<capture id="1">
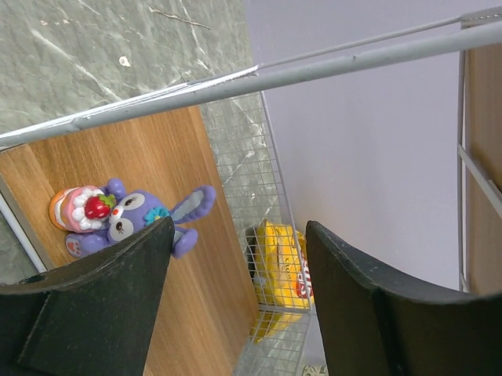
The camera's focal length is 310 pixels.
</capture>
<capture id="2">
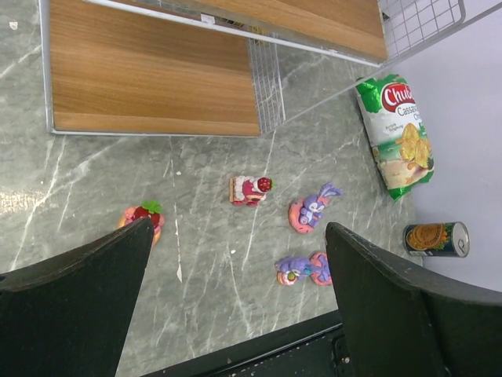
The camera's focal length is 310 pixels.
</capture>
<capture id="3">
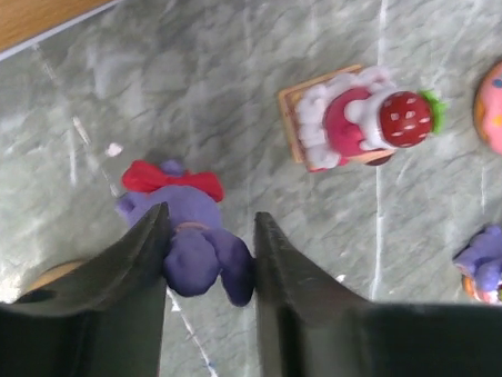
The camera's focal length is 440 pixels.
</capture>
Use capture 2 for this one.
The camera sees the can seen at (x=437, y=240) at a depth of 64.1 cm.
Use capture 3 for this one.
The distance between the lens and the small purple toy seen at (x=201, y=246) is 12.9 cm.
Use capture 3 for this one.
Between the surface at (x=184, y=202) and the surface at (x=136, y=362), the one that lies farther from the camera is the surface at (x=184, y=202).
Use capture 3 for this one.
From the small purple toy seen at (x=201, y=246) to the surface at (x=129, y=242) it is 2.5 cm.
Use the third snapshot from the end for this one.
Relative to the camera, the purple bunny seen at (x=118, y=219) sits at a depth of 15.9 cm.
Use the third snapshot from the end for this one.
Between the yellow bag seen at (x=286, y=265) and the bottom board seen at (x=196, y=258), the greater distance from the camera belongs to the yellow bag.
